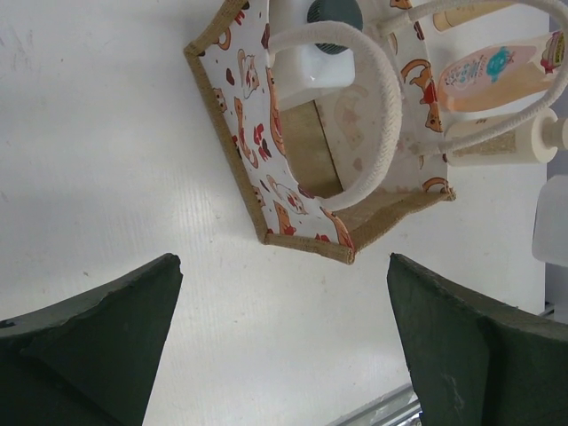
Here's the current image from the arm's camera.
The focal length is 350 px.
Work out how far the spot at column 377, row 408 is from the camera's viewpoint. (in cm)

51 cm

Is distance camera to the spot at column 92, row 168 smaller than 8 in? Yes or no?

no

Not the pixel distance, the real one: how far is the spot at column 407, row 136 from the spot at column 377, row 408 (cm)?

40 cm

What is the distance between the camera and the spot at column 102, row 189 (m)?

0.32 m

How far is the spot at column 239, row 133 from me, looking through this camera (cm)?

34 cm

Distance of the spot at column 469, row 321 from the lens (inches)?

3 in

